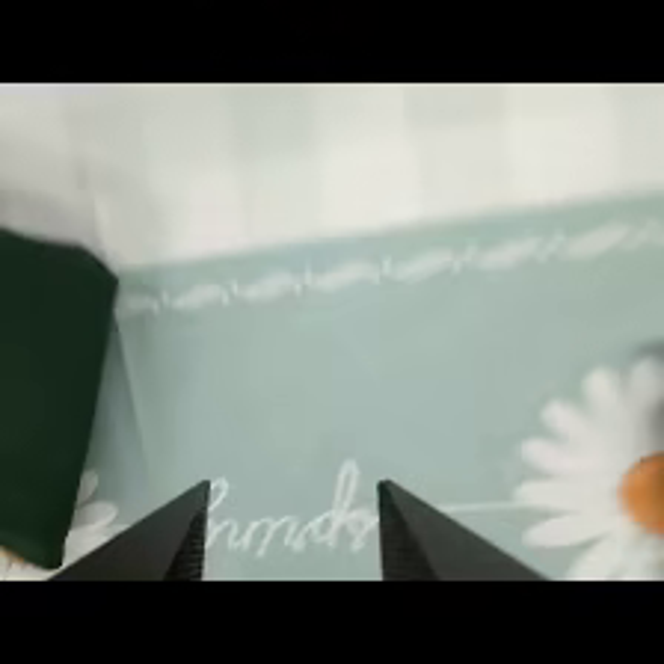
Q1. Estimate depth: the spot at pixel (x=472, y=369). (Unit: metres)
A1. about 0.305 m

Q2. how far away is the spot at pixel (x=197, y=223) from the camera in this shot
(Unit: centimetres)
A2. about 32.3 cm

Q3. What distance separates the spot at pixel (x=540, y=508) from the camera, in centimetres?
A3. about 31.1 cm

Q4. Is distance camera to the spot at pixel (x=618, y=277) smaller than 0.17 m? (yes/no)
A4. no

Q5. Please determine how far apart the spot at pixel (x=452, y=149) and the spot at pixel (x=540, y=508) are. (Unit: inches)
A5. about 6.5 in

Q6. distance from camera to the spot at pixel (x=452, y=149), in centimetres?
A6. about 29.4 cm

